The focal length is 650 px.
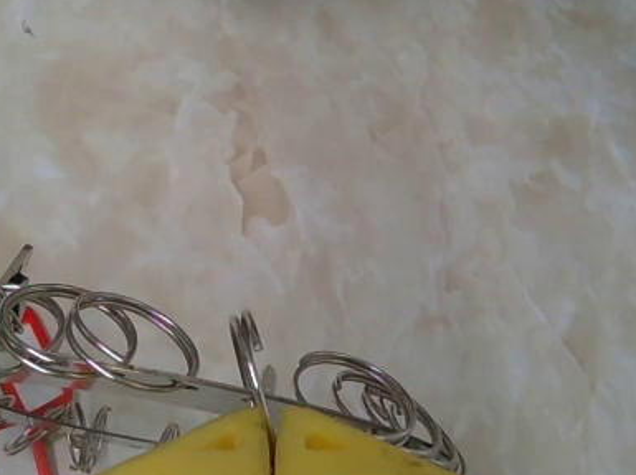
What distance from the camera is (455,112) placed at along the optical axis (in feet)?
1.25

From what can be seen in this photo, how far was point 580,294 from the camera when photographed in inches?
14.83

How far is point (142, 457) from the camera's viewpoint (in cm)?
7.6

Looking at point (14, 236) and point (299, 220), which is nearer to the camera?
point (14, 236)

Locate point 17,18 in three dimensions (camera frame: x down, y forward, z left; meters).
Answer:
(-0.098, 0.276, 0.134)

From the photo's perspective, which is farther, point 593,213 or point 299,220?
point 593,213

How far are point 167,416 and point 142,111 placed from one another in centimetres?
13.4

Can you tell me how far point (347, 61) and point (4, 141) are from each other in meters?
0.18

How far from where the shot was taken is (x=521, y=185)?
0.39 metres

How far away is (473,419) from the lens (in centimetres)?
31.8

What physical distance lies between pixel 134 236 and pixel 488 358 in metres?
0.18

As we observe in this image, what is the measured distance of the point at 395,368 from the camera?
0.31 meters

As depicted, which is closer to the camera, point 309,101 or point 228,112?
point 228,112

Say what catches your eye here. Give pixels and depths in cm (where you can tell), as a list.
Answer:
- keyring [73,348]
- red tag [15,465]: 22.3 cm

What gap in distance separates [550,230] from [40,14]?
0.30 m

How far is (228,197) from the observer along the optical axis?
29.6 centimetres

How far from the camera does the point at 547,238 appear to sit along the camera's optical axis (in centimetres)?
38.0

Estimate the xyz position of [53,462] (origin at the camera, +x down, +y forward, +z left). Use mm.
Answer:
(80, 229, 94)
